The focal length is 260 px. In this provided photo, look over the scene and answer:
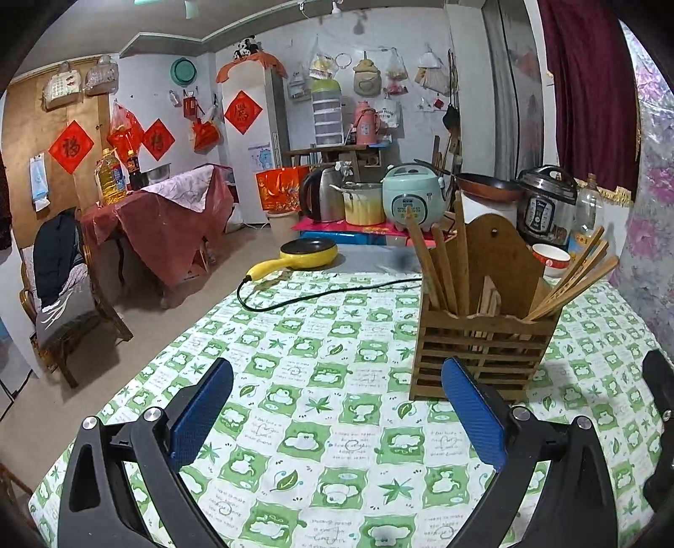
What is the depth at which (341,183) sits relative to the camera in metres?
0.952

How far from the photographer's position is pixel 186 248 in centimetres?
145.8

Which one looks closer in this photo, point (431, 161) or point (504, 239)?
point (504, 239)

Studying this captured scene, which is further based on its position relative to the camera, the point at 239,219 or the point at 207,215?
the point at 239,219

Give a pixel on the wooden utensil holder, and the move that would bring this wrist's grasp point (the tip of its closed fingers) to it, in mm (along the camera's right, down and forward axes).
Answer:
[485, 337], offset (140, 13, 85)

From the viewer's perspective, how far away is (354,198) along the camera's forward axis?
89.0cm

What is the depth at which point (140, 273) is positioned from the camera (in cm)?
171.2

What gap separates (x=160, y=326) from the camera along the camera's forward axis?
126.3cm

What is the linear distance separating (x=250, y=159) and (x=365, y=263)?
210.0 cm

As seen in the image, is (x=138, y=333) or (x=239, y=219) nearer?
(x=138, y=333)

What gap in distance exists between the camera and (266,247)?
2.067 meters

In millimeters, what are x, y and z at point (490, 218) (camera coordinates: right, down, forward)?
(153, -69, 222)

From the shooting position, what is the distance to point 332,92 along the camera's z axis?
1.617m

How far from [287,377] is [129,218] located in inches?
50.72

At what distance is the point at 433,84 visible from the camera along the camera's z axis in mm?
1602

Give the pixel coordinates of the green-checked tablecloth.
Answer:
(320, 363)

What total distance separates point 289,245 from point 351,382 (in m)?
0.485

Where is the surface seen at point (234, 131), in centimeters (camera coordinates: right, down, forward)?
(-99.2, -148.8, 199.6)

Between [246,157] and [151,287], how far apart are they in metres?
1.459
